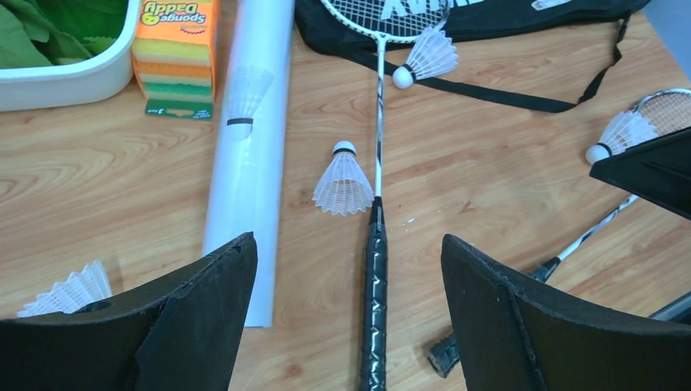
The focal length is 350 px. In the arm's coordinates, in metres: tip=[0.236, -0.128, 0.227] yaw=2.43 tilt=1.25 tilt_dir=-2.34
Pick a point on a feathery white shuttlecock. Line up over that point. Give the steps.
Feathery white shuttlecock: pixel (344, 195)
Going straight down, the gripper lands at: (308, 290)
Offset right in the image ≈ 0.029 m
Offset up in the image ≈ 0.092 m
Image right, in the arm's axes = (cos(yaw), sin(yaw)) = (cos(2.43), sin(2.43)) = (-0.757, 0.653)
Image up, in the arm's axes = (-sin(yaw), cos(yaw)) = (-0.653, -0.757)
Move = offset right · image right + offset up · image up = 0.029 · (-0.757, 0.653) + 0.092 · (-0.653, -0.757) = (-0.082, -0.051) m
Goal = tip + move = (0.236, -0.128) + (-0.082, -0.051) = (0.154, -0.179) m
Distance to move = √((-0.082)² + (-0.051)²) = 0.097 m
Lined up to begin with (within 0.02 m)? 0.097 ≥ 0.02, so no
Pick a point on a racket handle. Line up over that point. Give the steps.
Racket handle: pixel (372, 371)
Going straight down, the gripper lands at: (308, 290)
Offset right in the image ≈ 0.062 m
Offset up in the image ≈ -0.072 m
Image right, in the arm's axes = (cos(yaw), sin(yaw)) = (cos(2.43), sin(2.43)) = (-0.757, 0.653)
Image up, in the arm's axes = (-sin(yaw), cos(yaw)) = (-0.653, -0.757)
Move = offset right · image right + offset up · image up = 0.062 · (-0.757, 0.653) + (-0.072) · (-0.653, -0.757) = (0.000, 0.095) m
Goal = tip + move = (0.236, -0.128) + (0.000, 0.095) = (0.236, -0.033) m
Distance to move = √(0.000² + 0.095²) = 0.095 m
Lined up to begin with (within 0.02 m)? 0.095 ≥ 0.02, so no
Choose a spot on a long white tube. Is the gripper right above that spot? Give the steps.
Long white tube: pixel (243, 211)
Going straight down, the gripper lands at: (308, 290)
Offset right in the image ≈ -0.064 m
Offset up in the image ≈ 0.060 m
Image right, in the arm's axes = (cos(yaw), sin(yaw)) = (cos(2.43), sin(2.43)) = (-0.757, 0.653)
Image up, in the arm's axes = (-sin(yaw), cos(yaw)) = (-0.653, -0.757)
Move = offset right · image right + offset up · image up = -0.064 · (-0.757, 0.653) + 0.060 · (-0.653, -0.757) = (0.009, -0.087) m
Goal = tip + move = (0.236, -0.128) + (0.009, -0.087) = (0.245, -0.215) m
Distance to move = √(0.009² + (-0.087)²) = 0.087 m
Lined up (within 0.02 m)? 0.087 ≥ 0.02, so no
